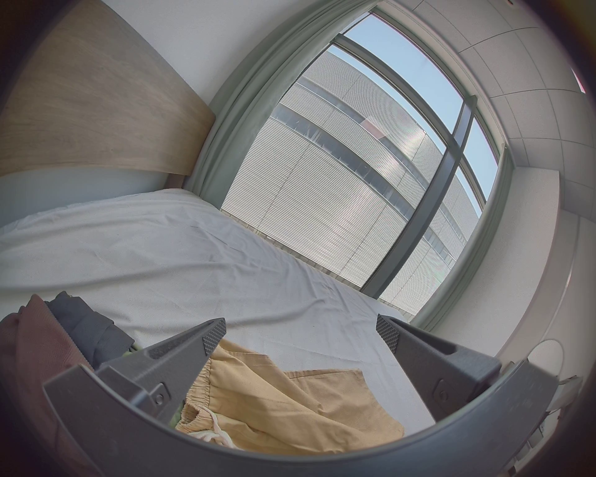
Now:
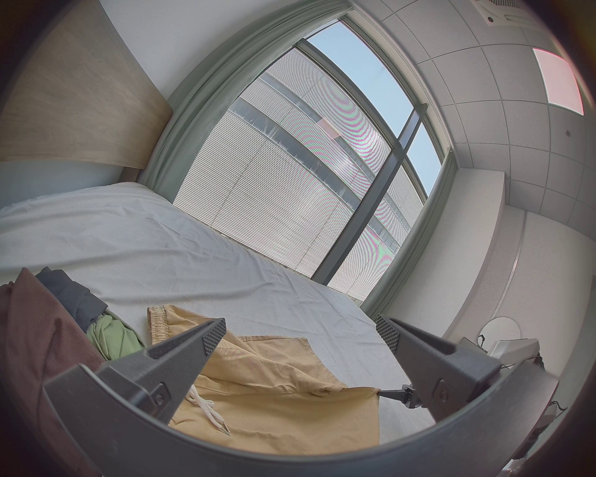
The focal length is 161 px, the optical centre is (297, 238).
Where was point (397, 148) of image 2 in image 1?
[453, 146]
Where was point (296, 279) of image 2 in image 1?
[347, 293]
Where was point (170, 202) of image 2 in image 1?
[217, 209]
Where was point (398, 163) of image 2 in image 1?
[455, 163]
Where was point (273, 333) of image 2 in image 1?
[326, 364]
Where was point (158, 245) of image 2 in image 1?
[202, 257]
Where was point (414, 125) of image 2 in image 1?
[468, 120]
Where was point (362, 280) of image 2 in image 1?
[414, 294]
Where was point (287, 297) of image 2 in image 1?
[339, 317]
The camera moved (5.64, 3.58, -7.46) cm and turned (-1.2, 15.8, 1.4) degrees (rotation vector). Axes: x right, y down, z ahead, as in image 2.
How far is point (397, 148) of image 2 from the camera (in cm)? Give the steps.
In image 1: (453, 146)
Lens distortion: too large to triangulate
Depth ≈ 143.8 cm
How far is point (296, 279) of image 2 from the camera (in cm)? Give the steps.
In image 1: (347, 293)
Lens distortion: small
Corrected for the turn = (347, 293) rotated by (1.2, -15.8, -1.4) degrees = (302, 286)
Parallax in y = 286 − 279 = 7 px, too small to triangulate
Depth ≈ 107.7 cm
